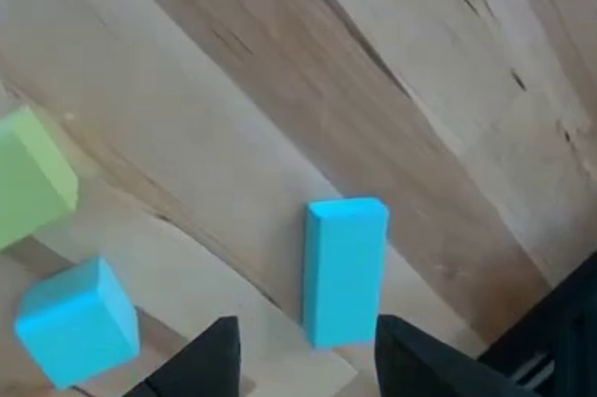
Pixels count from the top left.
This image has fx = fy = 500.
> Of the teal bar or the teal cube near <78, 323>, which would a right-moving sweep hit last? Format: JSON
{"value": "the teal bar"}
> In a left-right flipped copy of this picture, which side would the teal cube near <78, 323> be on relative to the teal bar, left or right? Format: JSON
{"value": "right"}
